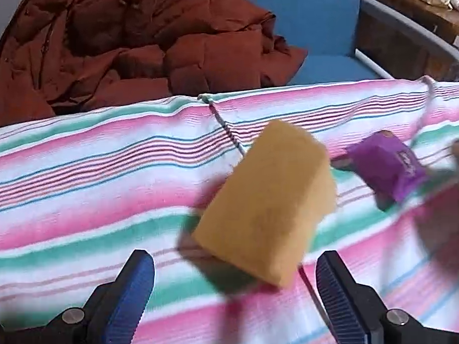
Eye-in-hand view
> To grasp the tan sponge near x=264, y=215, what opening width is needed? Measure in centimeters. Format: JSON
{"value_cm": 5.5}
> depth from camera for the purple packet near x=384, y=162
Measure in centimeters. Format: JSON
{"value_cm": 20.6}
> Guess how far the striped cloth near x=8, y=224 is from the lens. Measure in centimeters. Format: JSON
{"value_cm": 17.8}
